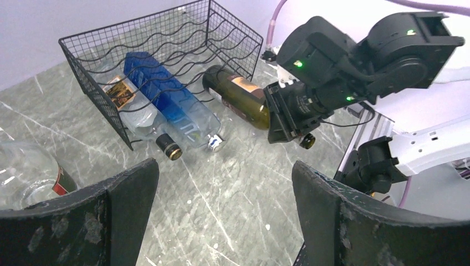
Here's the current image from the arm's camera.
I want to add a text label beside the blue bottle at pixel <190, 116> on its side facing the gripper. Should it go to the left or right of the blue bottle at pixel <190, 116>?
right
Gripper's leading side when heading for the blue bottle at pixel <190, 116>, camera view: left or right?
left
